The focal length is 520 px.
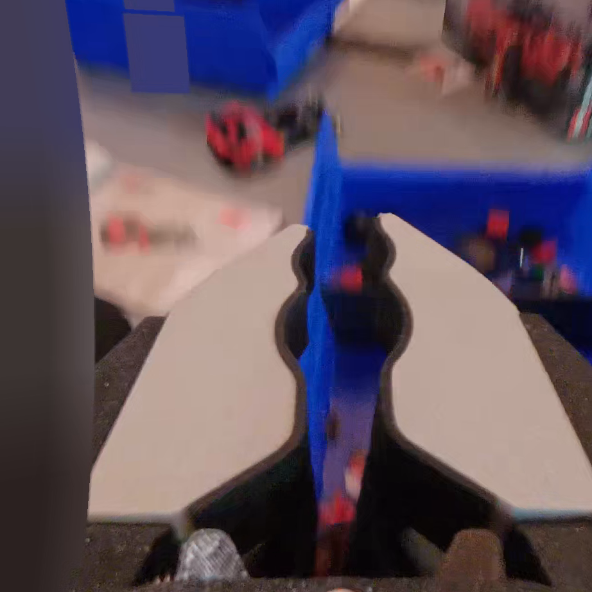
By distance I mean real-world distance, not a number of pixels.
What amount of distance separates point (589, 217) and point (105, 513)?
394mm

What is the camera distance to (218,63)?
0.54 m

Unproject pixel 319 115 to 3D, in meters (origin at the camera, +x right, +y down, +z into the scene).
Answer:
(0.026, -0.186, 0.522)

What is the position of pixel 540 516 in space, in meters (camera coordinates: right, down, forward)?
(0.030, 0.027, 0.062)

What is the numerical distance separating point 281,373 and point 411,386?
21 millimetres

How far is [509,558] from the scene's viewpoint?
0.206 feet

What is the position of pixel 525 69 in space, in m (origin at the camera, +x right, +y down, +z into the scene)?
(0.235, -0.231, 0.492)

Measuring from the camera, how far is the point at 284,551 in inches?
11.10

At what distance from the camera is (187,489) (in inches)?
2.71

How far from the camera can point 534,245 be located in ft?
1.27

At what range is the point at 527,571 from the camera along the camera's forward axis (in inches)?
2.37

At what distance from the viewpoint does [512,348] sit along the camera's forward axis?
84mm

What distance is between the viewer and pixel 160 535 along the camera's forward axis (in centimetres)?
6.5

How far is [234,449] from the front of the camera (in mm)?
73

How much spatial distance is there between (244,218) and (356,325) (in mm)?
164
